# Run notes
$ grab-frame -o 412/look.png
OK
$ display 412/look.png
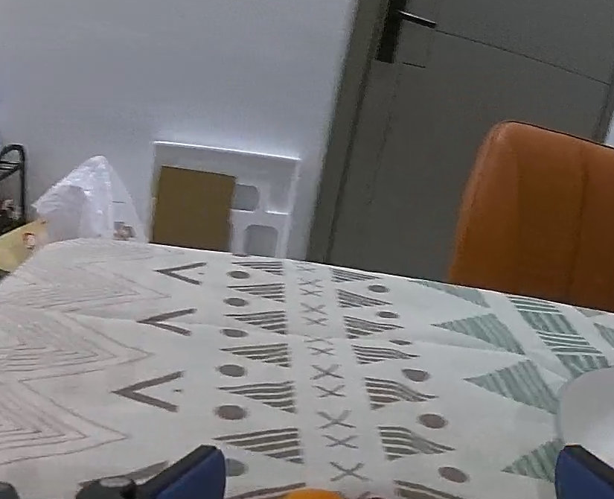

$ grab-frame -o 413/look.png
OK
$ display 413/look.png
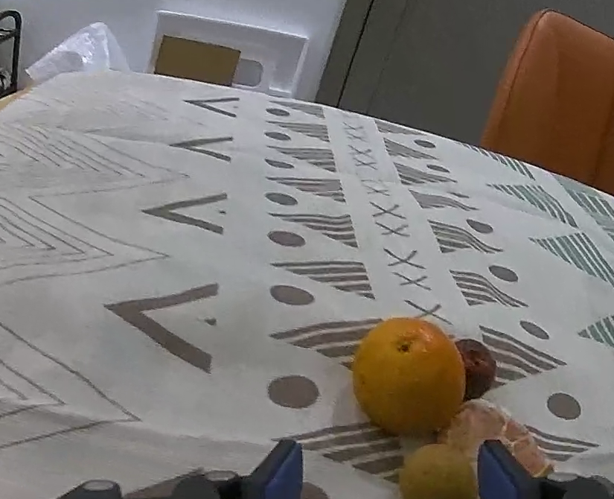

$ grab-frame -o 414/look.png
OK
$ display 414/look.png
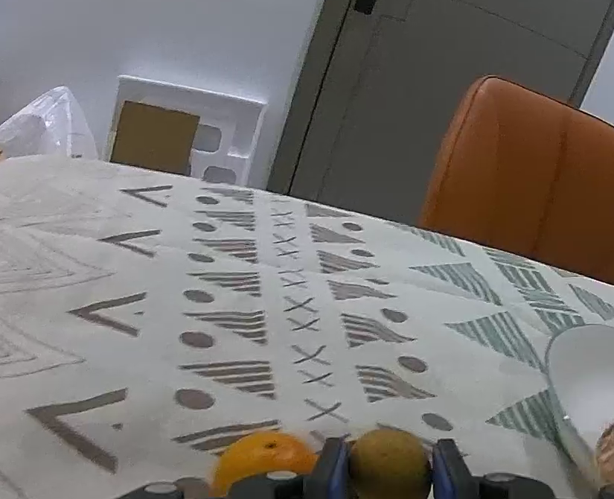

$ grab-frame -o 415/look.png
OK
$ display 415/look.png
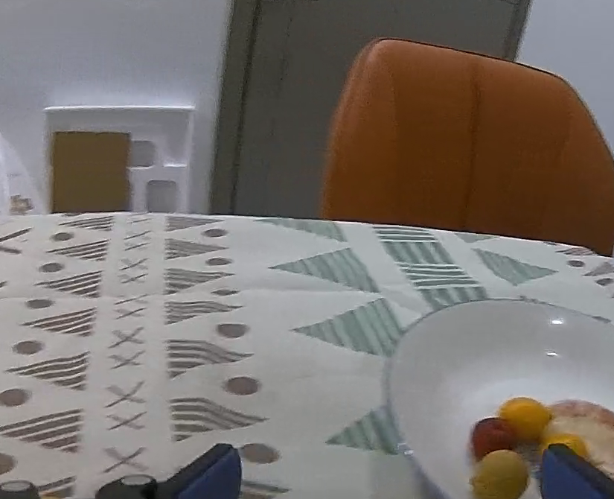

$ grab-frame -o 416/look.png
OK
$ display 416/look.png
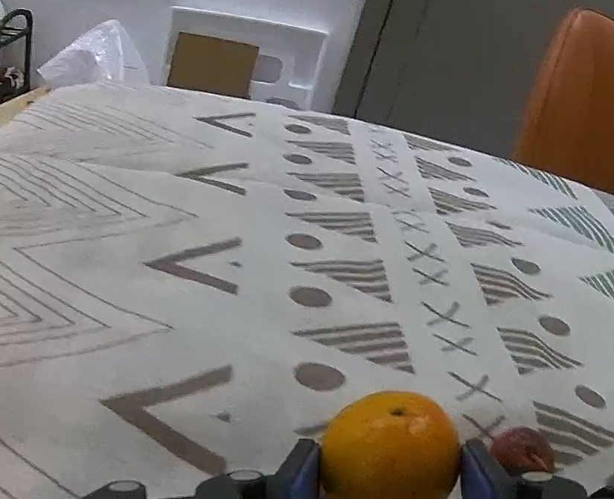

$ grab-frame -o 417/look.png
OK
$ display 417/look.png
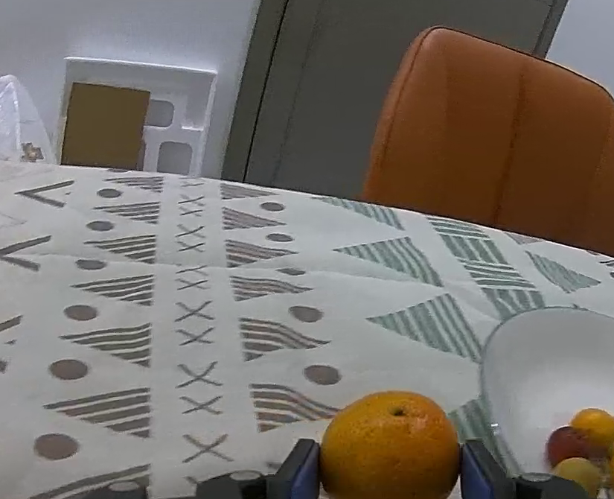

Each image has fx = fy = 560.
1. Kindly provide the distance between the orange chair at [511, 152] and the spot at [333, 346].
56.1 centimetres.
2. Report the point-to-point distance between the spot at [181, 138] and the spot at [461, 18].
90.1 centimetres.
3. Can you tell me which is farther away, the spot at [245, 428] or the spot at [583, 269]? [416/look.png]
The spot at [583, 269].
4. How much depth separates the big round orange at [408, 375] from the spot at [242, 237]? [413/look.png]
8.8 centimetres.
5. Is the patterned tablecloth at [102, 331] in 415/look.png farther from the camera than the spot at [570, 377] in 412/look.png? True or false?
False.
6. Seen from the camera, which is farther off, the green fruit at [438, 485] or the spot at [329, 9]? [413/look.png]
The spot at [329, 9].
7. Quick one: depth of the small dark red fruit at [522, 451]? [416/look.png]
17.0 centimetres.
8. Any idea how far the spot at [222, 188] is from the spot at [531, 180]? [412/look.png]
112.0 centimetres.
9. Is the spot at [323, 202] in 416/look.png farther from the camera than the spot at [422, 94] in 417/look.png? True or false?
False.
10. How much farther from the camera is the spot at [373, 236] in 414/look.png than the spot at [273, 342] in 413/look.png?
26.4 centimetres.
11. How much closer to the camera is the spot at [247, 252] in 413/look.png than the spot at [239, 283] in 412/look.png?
21.2 centimetres.
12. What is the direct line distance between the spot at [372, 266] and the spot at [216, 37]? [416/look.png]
140.7 centimetres.
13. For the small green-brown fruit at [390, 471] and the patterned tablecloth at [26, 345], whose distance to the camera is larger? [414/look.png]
The patterned tablecloth.
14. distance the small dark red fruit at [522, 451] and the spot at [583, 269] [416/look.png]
18.4 centimetres.
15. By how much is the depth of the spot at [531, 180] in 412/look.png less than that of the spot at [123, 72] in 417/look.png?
76.2 centimetres.
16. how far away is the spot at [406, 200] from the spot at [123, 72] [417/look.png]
117.0 centimetres.
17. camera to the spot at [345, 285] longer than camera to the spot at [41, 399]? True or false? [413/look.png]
True.
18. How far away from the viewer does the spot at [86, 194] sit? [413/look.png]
27.7 centimetres.
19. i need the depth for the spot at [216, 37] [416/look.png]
149.9 centimetres.
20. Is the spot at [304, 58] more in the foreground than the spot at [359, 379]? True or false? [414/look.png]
False.
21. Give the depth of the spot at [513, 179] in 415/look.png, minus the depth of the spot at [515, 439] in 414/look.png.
49.0 centimetres.
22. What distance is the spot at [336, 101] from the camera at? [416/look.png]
163.5 centimetres.
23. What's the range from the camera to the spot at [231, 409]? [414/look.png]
24.6 centimetres.
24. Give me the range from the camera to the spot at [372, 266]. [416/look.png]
27.0 centimetres.
